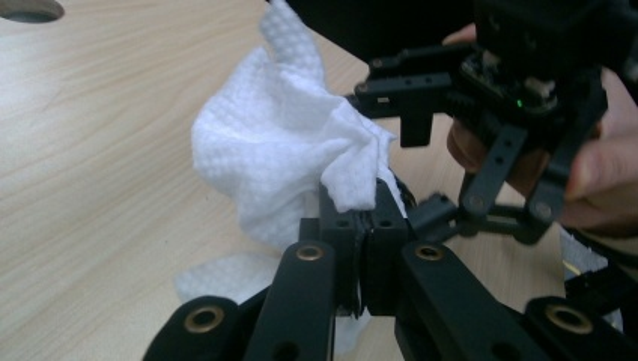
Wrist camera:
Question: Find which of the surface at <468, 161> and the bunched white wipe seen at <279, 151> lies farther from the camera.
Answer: the surface at <468, 161>

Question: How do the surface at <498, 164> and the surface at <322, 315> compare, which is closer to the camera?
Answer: the surface at <322, 315>

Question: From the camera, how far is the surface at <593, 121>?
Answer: around 12.7 centimeters

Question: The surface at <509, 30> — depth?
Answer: around 13.1 centimeters

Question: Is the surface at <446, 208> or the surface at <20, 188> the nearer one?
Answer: the surface at <446, 208>

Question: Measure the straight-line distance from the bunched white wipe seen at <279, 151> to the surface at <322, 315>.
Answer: around 6.0 centimeters

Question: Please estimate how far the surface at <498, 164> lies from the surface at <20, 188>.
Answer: around 24.3 centimeters

